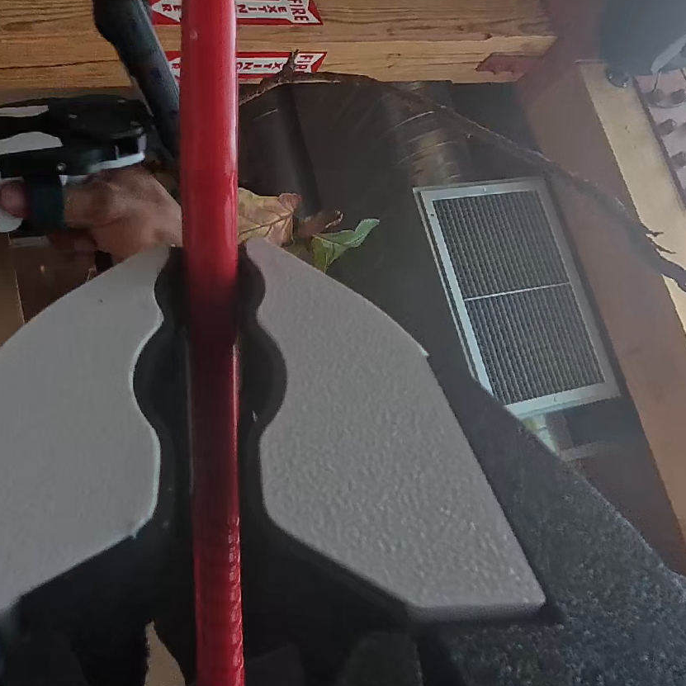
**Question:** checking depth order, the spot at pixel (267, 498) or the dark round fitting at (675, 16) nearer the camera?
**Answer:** the spot at pixel (267, 498)

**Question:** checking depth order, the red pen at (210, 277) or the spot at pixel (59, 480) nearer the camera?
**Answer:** the spot at pixel (59, 480)

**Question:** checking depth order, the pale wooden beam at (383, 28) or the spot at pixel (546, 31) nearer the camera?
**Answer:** the pale wooden beam at (383, 28)

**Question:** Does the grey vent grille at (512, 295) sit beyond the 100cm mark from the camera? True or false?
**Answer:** true

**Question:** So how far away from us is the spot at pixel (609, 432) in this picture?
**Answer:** 218.3cm

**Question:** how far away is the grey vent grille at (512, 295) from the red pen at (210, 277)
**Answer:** 192.4cm

